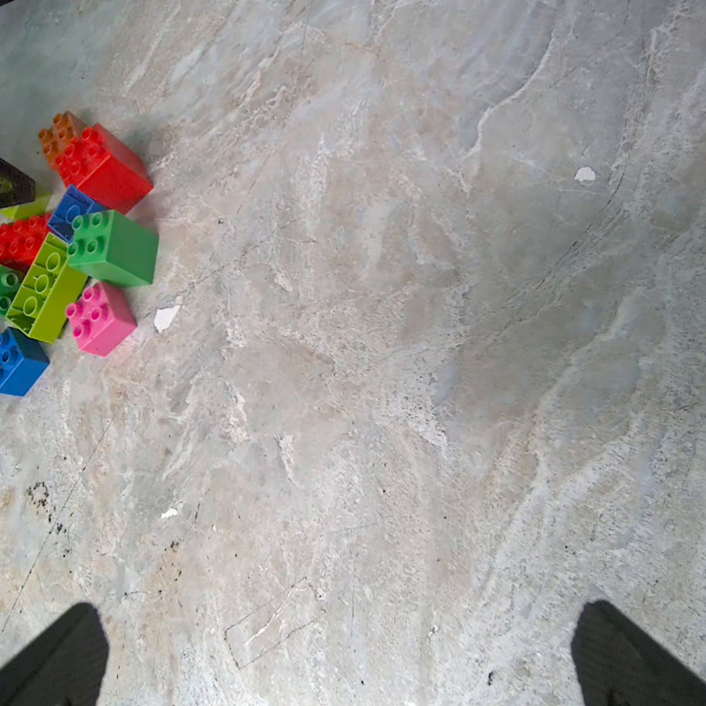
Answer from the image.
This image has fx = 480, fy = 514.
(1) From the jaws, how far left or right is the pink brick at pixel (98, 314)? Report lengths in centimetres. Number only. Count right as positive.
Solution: -14.6
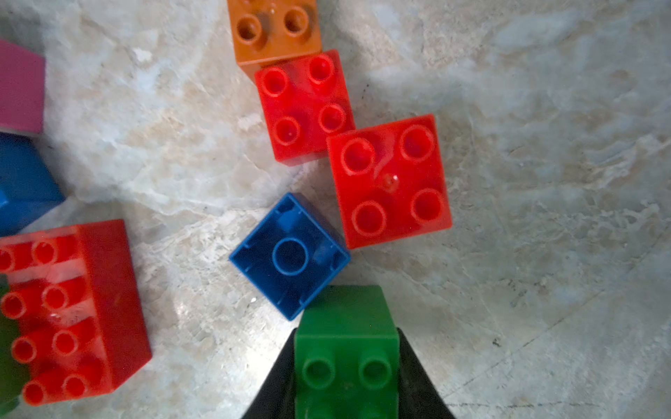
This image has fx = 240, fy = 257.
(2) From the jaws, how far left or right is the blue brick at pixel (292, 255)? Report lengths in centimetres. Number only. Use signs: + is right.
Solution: -1.9
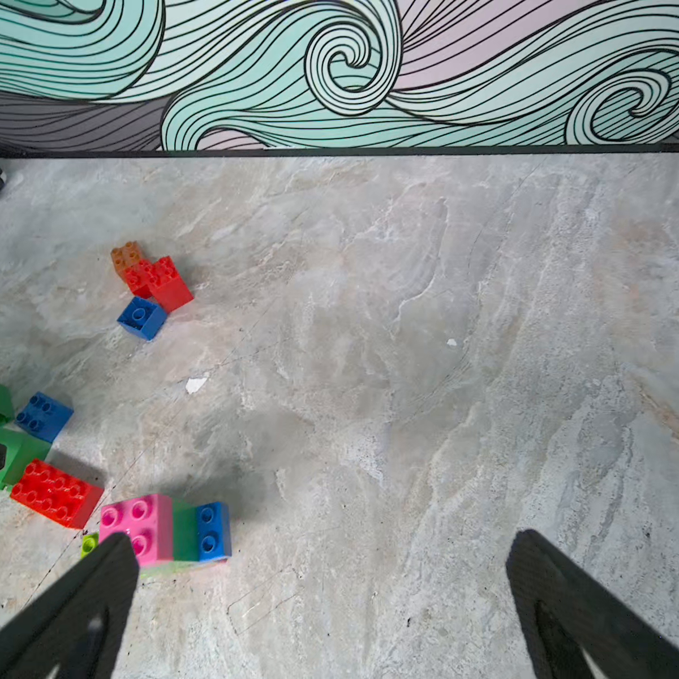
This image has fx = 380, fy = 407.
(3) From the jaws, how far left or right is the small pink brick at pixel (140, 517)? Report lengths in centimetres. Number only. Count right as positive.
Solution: -9.8
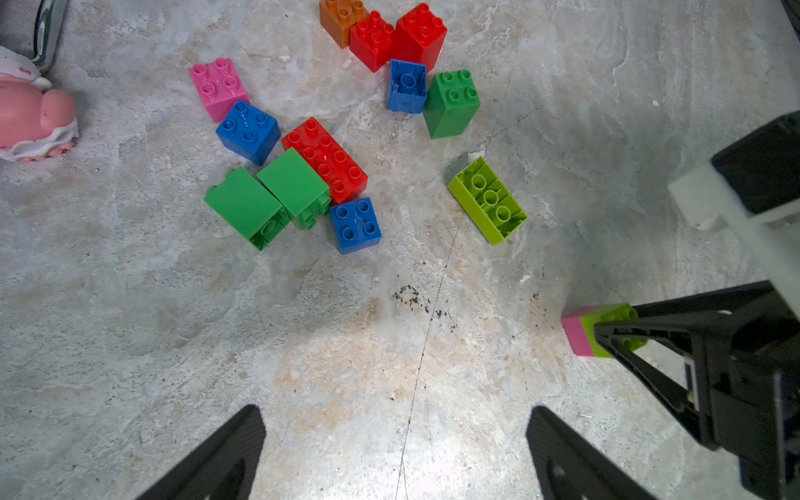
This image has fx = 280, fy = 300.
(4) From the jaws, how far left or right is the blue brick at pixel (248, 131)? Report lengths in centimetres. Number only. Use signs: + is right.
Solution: -10.8
